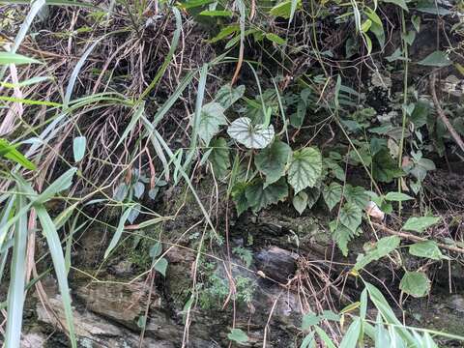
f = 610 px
Please verify whether the lens is less than 50 cm from the grass blade near <167, 56>.
No
Could you estimate how far the green leaf near <118, 231> is from the camera?
105.5 cm
Please report the distance between the lens and the point at <196, 254>.
117.2 cm
For this image, is the point at <62, 200> less than 66 cm away from the camera?
No
From where this photo was taken, how far away is the large green leaf near <250, 133>?
117.8 cm
In this picture, how far from the camera is the point at <322, 211>?
121.7 cm
